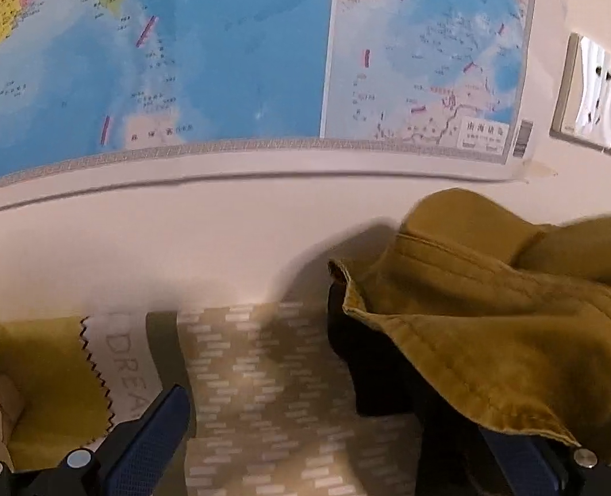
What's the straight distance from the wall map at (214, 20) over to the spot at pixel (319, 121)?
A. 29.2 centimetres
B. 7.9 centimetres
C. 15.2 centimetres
B
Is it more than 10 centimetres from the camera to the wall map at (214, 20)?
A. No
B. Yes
B
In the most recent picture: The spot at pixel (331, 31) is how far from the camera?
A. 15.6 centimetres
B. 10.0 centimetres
A
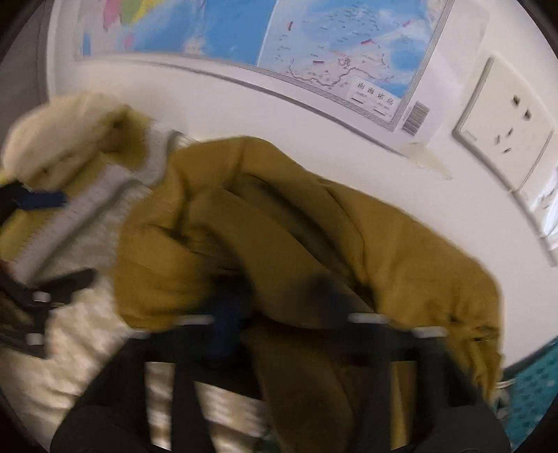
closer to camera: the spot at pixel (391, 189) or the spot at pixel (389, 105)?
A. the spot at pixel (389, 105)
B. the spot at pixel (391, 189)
A
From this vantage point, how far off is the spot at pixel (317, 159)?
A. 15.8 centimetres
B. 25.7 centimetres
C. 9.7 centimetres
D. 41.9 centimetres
A
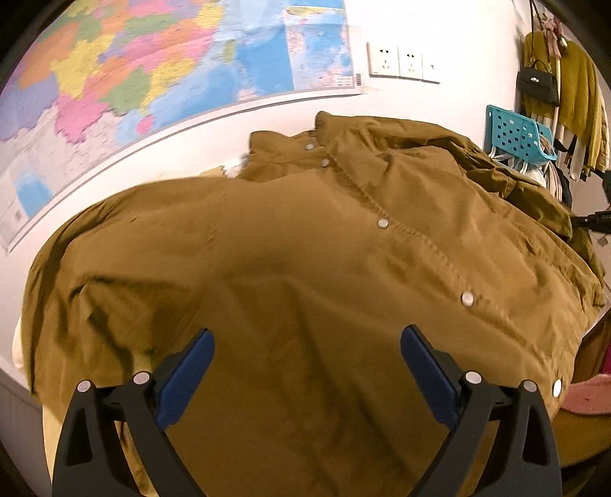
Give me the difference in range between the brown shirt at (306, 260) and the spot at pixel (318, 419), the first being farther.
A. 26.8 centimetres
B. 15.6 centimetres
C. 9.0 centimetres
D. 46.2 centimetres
C
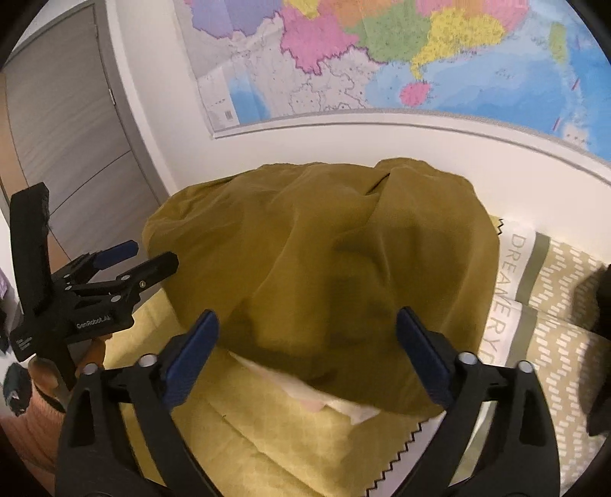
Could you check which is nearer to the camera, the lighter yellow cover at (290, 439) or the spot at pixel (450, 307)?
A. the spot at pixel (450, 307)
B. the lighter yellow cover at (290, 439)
A
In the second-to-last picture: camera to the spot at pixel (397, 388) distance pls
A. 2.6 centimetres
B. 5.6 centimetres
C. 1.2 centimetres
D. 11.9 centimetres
D
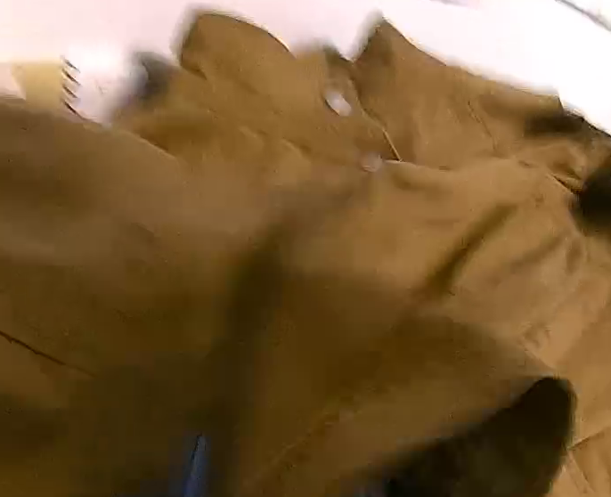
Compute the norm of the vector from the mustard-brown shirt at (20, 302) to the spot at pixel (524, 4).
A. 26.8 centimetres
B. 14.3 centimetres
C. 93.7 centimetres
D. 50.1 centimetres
D
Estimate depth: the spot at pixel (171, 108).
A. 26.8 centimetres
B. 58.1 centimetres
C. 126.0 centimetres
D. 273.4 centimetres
A
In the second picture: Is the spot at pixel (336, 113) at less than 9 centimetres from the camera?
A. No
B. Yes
A
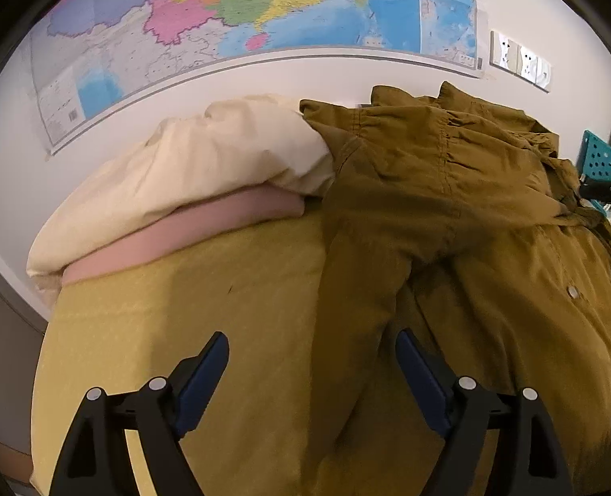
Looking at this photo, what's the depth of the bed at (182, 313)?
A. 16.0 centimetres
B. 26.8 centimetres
A
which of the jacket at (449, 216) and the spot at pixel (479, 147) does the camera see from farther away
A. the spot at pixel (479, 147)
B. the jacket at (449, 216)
A
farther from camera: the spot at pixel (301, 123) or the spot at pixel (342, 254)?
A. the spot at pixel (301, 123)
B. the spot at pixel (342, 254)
A
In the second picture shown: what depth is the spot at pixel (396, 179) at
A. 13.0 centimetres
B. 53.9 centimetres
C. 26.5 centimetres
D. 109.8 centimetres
A
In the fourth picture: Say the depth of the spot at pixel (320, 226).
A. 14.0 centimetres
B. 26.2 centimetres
A
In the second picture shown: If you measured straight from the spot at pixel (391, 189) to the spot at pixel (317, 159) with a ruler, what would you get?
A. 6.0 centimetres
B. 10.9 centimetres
A
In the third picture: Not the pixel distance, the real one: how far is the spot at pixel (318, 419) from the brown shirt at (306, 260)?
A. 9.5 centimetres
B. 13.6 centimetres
B
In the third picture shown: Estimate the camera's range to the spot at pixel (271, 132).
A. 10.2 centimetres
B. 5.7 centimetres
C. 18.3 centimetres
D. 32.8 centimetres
D
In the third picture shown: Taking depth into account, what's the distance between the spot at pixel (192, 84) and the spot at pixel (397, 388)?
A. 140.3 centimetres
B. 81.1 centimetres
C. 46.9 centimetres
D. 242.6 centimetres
C
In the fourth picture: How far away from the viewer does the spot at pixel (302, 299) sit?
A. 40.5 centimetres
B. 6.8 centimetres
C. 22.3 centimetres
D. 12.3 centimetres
D
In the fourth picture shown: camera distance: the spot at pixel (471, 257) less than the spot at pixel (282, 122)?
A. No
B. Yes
B
